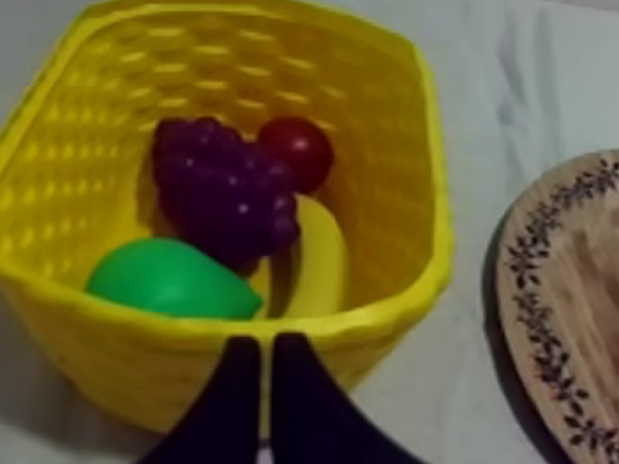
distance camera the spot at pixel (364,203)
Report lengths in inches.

14.5 in

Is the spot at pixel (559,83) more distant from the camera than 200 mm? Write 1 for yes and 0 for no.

1

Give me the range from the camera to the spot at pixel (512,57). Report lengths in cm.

54.0 cm

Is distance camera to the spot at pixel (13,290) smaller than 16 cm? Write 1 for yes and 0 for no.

0

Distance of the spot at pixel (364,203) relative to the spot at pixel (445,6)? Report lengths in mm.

312 mm

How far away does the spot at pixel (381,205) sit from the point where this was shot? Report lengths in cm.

34.5 cm

